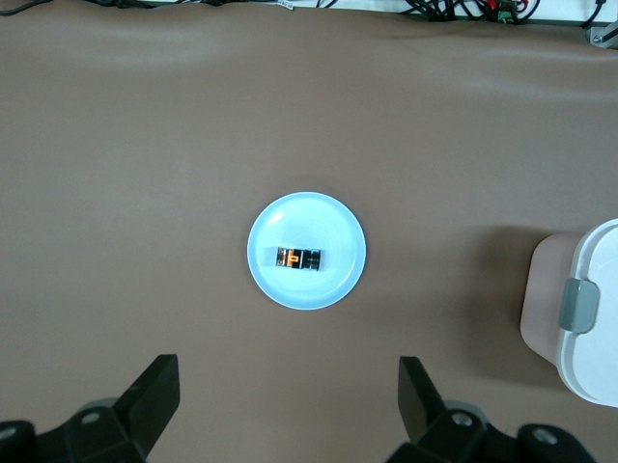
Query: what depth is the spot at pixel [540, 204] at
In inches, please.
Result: Roughly 24.0 inches
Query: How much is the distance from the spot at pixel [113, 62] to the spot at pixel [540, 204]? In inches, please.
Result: Roughly 28.8 inches
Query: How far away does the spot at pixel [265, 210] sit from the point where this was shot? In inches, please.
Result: Roughly 23.3 inches
